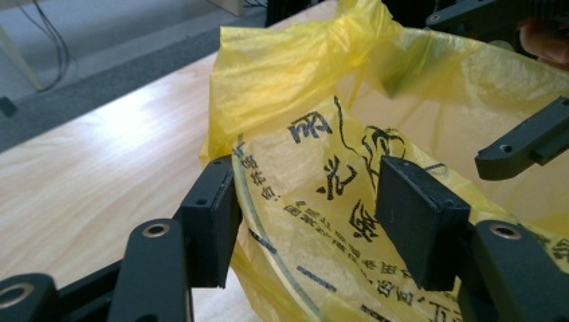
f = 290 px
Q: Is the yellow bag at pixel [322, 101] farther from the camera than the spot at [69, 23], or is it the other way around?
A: The farther one is the spot at [69, 23].
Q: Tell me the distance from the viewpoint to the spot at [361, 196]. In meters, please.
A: It's roughly 0.11m from the lens.
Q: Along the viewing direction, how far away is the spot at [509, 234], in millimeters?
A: It's about 63mm away.
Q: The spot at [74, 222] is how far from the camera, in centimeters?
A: Close to 23cm.
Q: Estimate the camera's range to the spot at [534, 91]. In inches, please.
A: 5in.
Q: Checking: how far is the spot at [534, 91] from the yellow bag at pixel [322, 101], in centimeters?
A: It comes to 11cm.
